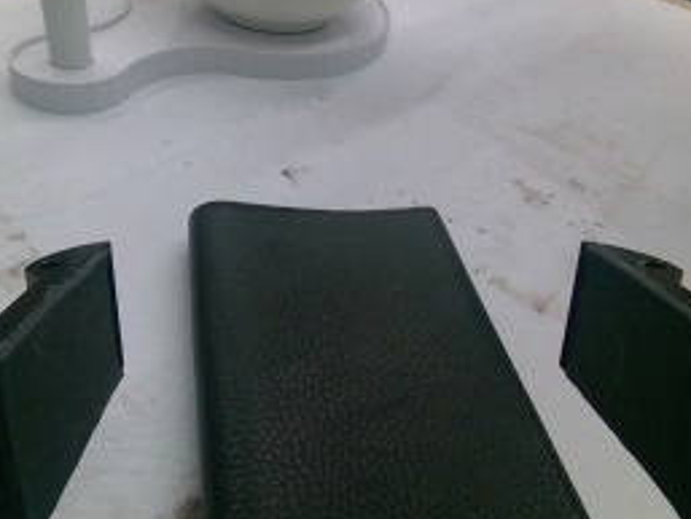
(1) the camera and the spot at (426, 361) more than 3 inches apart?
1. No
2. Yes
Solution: 2.
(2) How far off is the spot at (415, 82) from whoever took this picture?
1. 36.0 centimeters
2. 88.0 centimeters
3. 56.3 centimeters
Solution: 1.
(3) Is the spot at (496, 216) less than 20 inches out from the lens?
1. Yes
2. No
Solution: 1.
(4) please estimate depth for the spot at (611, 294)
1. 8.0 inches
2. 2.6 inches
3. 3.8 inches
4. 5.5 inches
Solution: 3.
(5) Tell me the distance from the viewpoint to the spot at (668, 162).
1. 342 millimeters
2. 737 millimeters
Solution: 1.
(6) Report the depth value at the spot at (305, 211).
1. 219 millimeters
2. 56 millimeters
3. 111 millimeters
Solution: 1.
